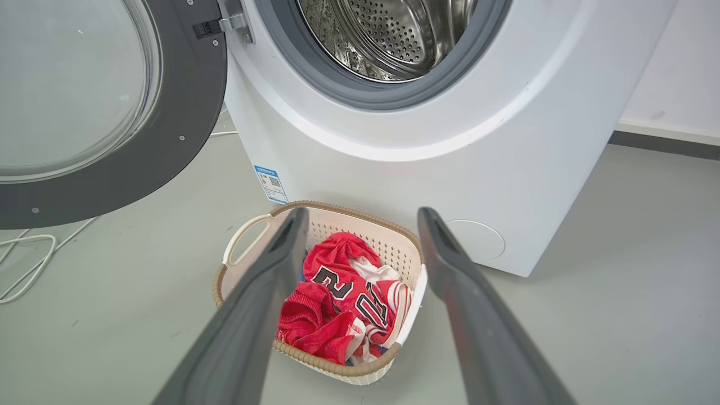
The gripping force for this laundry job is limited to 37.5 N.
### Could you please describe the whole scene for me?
A white front-loading washing machine stands on a grey floor with its round door wide open, showing the metal drum inside. In front of it is a light-coloured basket with brown trim holding red and white clothes. Two dark gripper fingers reach in from the bottom of the view.

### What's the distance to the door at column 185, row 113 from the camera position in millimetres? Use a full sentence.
From where the picture was taken, the door at column 185, row 113 is about 422 millimetres away.

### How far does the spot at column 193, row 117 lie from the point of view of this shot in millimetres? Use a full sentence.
From the lens, the spot at column 193, row 117 is about 433 millimetres away.

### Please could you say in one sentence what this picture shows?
The picture shows a gripper reaching towards a basket of red and white clothing in front of an open front-loading washer.

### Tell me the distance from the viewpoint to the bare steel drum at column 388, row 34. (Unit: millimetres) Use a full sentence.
Relative to the camera, the bare steel drum at column 388, row 34 sits at a depth of 698 millimetres.

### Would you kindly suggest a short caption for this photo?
Laundry basket by an open washing machine

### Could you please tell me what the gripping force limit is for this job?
The gripping force limit is 37.5 N.

